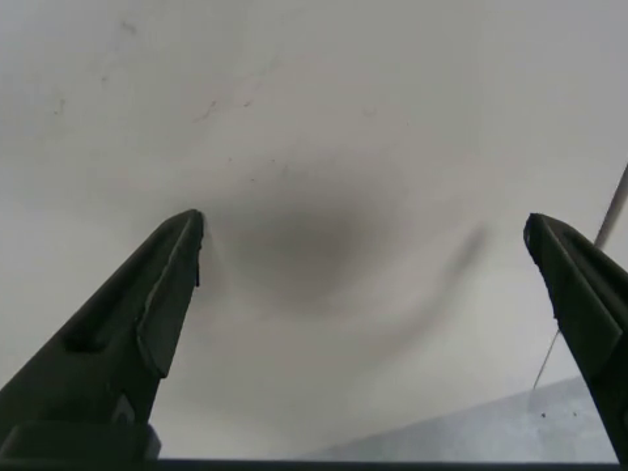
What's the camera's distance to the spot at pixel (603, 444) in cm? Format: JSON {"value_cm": 52}
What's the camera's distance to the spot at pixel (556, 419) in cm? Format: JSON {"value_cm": 54}
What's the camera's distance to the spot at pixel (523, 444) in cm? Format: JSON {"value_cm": 55}
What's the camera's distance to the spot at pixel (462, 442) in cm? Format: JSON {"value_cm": 57}
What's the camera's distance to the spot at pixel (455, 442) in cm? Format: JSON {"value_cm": 58}
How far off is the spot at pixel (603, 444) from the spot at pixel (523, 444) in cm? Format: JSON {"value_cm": 9}
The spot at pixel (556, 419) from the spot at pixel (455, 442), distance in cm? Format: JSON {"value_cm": 13}
